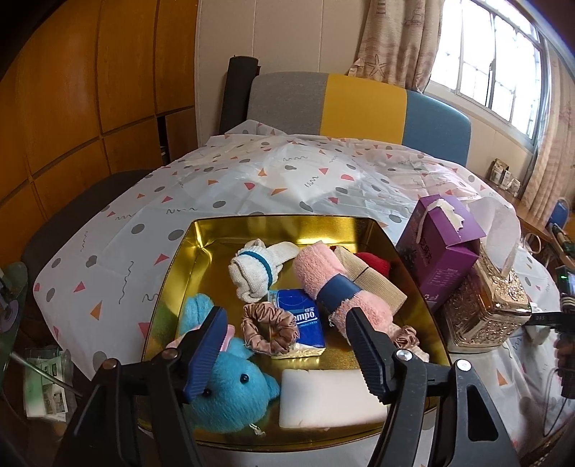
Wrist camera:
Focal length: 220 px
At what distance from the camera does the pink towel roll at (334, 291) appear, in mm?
roughly 215 mm
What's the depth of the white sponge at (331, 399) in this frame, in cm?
roughly 16.0 cm
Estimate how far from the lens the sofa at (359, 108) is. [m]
roughly 0.808 m
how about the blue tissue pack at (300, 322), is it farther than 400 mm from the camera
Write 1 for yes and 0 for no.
0
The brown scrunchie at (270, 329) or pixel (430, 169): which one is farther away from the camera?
pixel (430, 169)
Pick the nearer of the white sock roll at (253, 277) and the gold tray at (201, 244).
the white sock roll
